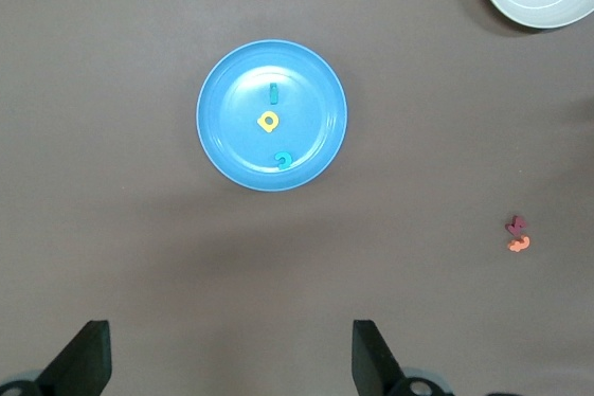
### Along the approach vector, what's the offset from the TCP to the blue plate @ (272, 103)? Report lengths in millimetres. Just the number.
395

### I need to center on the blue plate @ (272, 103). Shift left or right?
right

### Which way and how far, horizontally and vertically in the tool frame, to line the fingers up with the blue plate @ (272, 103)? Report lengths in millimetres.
right by 28, up by 122

